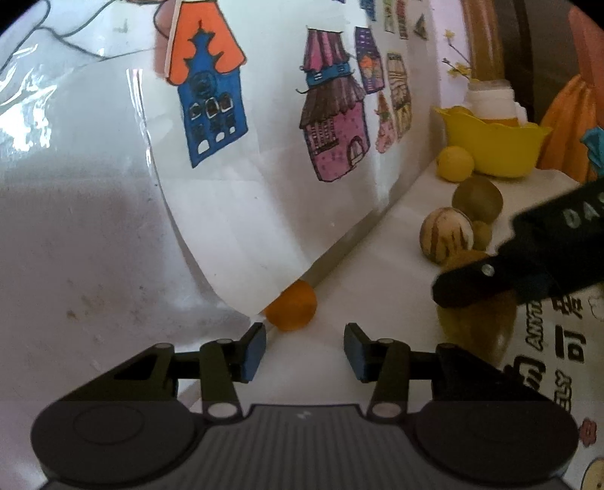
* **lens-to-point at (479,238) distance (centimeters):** 22.3
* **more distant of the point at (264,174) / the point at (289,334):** point at (289,334)
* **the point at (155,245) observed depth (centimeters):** 11.2
